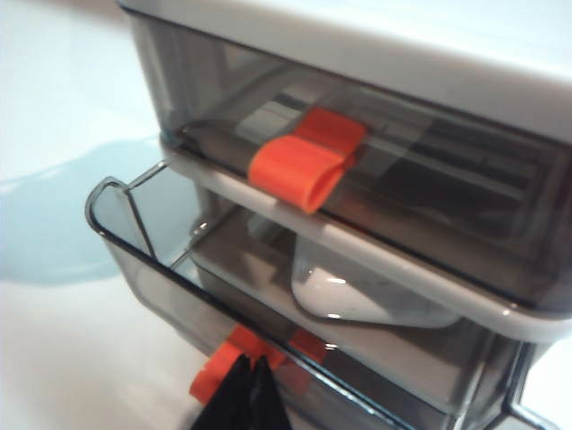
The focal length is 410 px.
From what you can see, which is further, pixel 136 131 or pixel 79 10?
pixel 79 10

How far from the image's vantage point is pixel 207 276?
16.8cm

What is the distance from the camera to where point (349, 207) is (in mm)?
100

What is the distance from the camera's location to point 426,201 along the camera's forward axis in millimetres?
89

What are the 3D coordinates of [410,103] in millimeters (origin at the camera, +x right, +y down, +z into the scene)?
(21, -19, 70)

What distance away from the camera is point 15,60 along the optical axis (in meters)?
0.42

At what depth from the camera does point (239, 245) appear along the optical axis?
16.3cm

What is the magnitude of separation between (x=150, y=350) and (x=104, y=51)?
0.35m

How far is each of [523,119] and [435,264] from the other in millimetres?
43

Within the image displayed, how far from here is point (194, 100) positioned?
11.1 cm

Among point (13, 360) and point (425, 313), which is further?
point (13, 360)

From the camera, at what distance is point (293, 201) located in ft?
0.28

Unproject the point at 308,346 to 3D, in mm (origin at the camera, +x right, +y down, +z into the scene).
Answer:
(8, 48, 149)

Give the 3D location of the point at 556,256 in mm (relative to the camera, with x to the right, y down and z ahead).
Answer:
(53, 8, 80)

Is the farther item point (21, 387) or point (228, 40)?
point (21, 387)

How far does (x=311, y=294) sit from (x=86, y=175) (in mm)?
219

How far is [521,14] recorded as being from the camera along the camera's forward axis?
70mm

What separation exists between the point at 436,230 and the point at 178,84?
0.07 meters

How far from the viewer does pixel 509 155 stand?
73 mm

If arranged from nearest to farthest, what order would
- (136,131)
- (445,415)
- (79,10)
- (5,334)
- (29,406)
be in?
1. (445,415)
2. (29,406)
3. (5,334)
4. (136,131)
5. (79,10)

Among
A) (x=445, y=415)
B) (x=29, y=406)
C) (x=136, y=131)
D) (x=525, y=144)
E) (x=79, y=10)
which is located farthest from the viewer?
(x=79, y=10)

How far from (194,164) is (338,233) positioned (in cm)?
5.0
